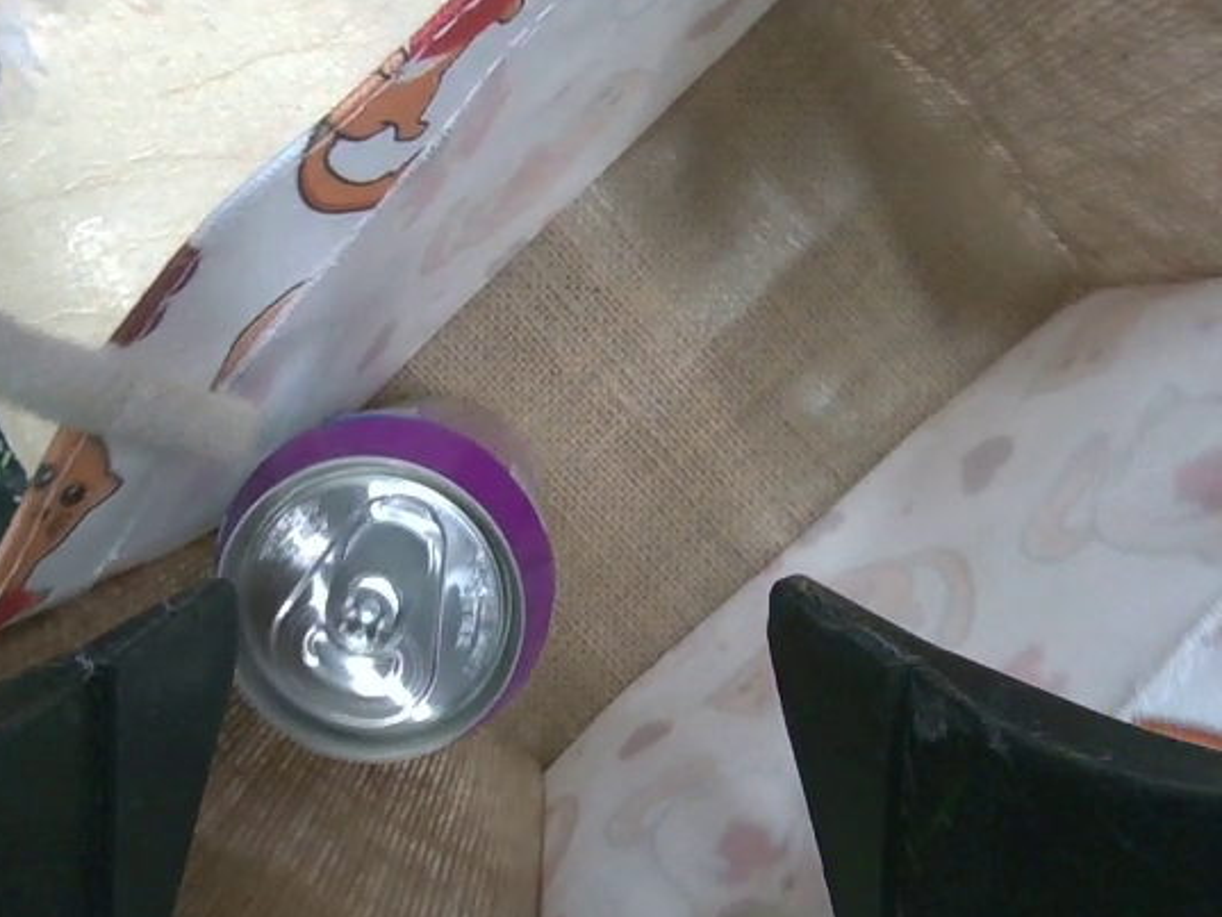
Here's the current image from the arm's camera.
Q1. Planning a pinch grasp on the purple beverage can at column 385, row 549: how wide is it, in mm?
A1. 54

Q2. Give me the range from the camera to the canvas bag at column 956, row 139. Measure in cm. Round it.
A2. 24

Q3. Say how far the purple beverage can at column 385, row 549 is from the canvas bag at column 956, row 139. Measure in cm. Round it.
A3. 20

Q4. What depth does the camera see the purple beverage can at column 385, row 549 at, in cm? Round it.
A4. 15

